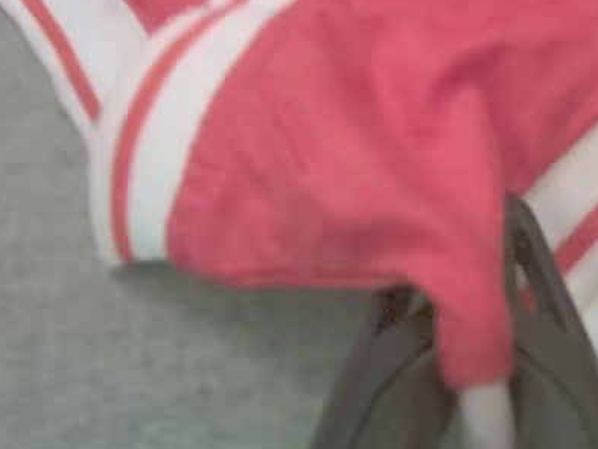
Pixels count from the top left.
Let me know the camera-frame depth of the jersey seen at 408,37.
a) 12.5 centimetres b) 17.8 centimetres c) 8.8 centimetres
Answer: a)
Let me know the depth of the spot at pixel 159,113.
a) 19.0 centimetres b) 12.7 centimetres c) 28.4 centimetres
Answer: b)
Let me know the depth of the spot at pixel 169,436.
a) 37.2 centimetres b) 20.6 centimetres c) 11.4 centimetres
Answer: c)
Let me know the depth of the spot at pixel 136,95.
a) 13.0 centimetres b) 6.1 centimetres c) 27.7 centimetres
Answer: a)
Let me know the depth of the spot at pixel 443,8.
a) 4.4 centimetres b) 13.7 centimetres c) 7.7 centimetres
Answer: b)
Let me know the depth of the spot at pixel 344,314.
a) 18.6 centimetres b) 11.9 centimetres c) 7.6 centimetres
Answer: b)
